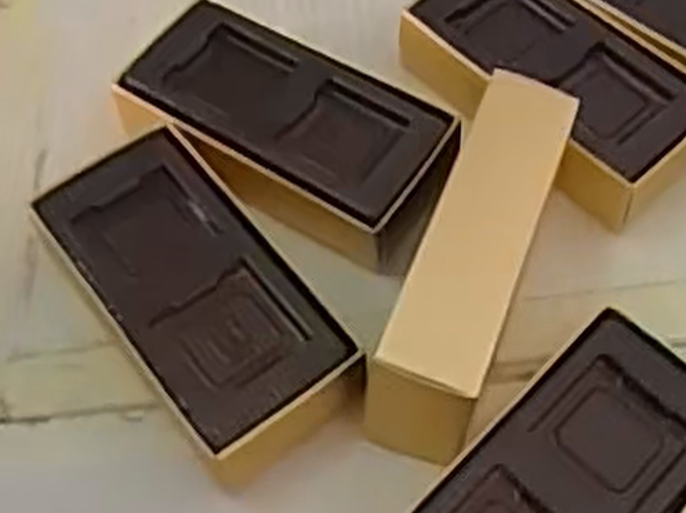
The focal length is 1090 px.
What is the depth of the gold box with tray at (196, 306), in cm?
35.5
